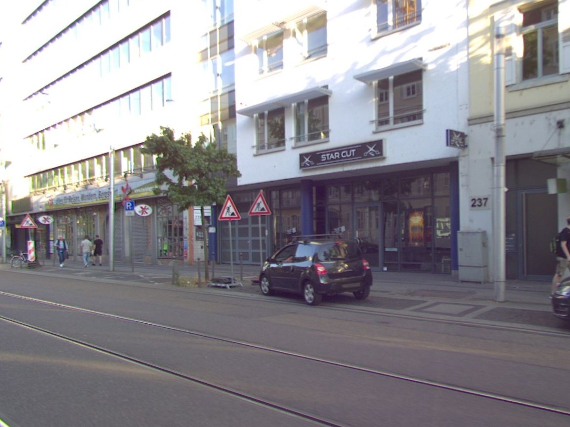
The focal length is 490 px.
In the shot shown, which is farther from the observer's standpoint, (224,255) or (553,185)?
(224,255)

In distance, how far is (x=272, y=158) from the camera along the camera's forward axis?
20324 mm

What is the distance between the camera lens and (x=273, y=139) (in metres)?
23.3

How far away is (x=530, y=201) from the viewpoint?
13098 mm

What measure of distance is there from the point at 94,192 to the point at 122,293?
19.5m

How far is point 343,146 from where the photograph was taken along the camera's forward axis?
56.9 feet

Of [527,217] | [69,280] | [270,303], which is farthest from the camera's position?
[69,280]

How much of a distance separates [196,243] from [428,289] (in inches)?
574

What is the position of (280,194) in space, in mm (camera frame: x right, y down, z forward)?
(-162, -817, 21953)

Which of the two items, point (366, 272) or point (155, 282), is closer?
point (366, 272)

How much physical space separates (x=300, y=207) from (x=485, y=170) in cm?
912

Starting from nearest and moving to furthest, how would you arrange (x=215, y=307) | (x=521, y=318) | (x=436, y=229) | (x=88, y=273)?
(x=521, y=318)
(x=215, y=307)
(x=436, y=229)
(x=88, y=273)

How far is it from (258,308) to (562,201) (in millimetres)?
8019

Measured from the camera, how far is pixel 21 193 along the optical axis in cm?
4326

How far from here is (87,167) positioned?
112ft

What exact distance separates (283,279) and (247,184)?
9.83 meters

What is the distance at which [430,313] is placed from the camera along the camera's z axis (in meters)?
9.68

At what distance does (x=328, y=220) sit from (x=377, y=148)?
15.0 ft

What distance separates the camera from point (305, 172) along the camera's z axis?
18.9 meters

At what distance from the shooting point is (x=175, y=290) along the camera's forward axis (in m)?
16.2

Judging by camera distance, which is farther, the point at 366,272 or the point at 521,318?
the point at 366,272

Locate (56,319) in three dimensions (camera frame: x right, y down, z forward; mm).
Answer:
(-4362, 1997, 9955)

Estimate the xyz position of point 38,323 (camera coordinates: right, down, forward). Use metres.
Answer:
(-4.51, 1.98, 9.58)
